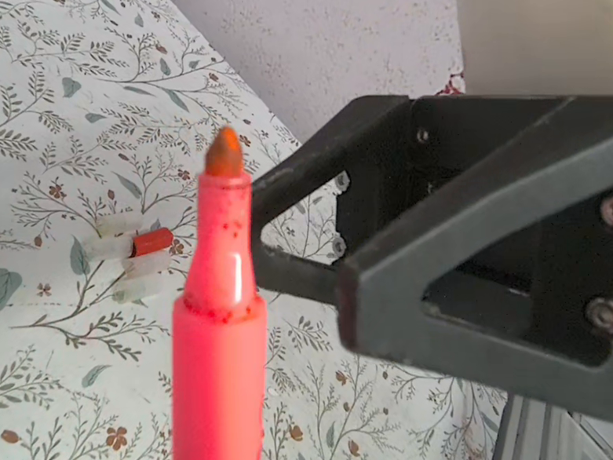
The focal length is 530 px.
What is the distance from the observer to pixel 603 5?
0.142 m

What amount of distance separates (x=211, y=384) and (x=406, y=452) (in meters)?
0.433

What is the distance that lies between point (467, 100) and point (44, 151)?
0.360 m

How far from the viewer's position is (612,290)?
12.5cm

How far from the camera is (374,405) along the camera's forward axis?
1.581ft

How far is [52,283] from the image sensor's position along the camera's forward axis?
1.119 feet

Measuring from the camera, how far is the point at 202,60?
657 mm

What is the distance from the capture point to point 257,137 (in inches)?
24.79

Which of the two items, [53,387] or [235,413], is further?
[53,387]

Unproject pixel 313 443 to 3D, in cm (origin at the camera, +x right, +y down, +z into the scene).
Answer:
(0.1, 15.0, 41.2)

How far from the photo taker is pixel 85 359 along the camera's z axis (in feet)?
1.075

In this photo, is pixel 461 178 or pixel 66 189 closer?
pixel 461 178

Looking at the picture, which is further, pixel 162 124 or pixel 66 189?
pixel 162 124

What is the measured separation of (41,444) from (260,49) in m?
0.578

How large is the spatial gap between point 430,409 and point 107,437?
0.325 meters

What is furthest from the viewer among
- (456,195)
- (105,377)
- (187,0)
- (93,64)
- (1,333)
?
(187,0)

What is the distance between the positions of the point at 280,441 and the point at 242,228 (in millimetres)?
343

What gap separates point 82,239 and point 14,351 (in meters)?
0.101

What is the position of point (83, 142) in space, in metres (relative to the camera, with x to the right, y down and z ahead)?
(-0.199, -0.072, 0.438)

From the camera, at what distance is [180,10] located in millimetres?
765

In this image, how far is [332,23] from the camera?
2.237ft

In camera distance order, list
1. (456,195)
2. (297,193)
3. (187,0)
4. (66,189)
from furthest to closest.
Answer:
1. (187,0)
2. (66,189)
3. (297,193)
4. (456,195)

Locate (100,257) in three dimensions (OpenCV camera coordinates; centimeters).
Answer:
(-15.8, 2.0, 37.9)
